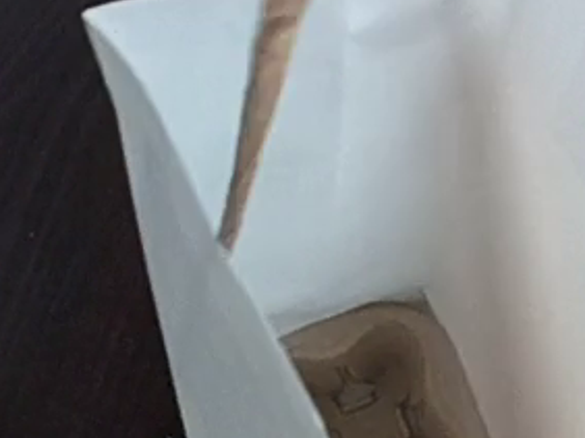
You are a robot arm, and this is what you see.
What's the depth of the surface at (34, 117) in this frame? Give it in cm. That's 47.4 cm.
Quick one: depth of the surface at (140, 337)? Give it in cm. Approximately 38.8 cm.
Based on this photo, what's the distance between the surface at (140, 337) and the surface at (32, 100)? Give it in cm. Roughly 20.8 cm in a straight line.
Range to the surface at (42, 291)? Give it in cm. It's roughly 40.5 cm from the lens.
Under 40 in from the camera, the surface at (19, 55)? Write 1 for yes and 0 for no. 1
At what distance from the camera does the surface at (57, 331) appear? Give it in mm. Roughly 392 mm from the viewpoint.
